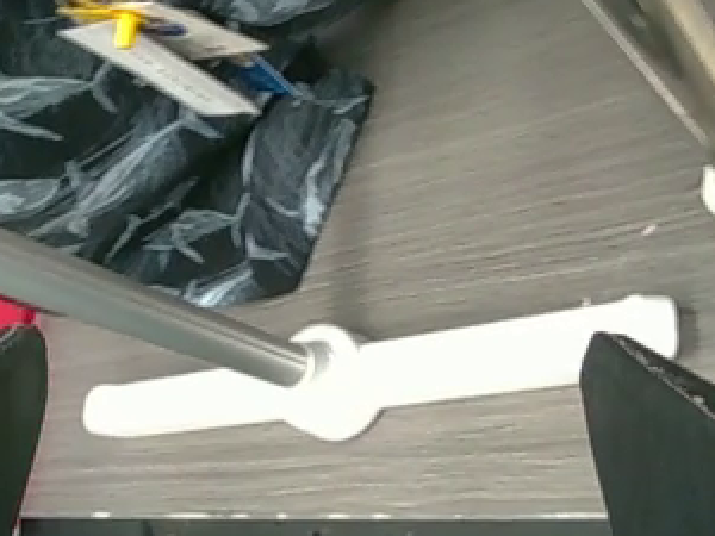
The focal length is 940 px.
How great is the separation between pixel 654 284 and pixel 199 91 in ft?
0.797

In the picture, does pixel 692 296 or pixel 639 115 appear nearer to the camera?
pixel 692 296

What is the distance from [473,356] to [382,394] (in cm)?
5.6

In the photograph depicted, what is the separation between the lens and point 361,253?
0.536 m

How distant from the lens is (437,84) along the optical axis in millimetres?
538

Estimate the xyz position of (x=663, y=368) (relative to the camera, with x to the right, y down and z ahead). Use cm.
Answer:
(3.9, 1.3, 11.9)

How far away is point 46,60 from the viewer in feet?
1.550

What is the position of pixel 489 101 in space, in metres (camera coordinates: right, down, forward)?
(0.072, -0.092, 0.513)

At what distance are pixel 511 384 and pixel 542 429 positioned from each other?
0.026 m

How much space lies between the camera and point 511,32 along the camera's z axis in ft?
1.697

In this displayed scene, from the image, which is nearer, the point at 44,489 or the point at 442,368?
the point at 442,368

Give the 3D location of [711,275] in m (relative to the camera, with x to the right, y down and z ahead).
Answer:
(0.156, 0.003, 0.417)

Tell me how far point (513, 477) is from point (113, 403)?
26.7 centimetres

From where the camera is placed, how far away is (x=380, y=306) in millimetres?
518

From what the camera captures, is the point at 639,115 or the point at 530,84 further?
the point at 530,84

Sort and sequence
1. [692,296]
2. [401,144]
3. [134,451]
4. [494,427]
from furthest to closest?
[134,451]
[401,144]
[494,427]
[692,296]

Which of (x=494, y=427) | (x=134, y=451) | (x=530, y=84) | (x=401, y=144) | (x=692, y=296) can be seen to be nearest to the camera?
(x=692, y=296)

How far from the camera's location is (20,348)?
0.135m

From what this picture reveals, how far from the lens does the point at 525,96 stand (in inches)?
19.69

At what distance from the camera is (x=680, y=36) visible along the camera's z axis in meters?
0.260

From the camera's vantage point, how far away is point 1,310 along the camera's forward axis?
0.719 m

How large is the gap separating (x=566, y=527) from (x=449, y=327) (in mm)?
115
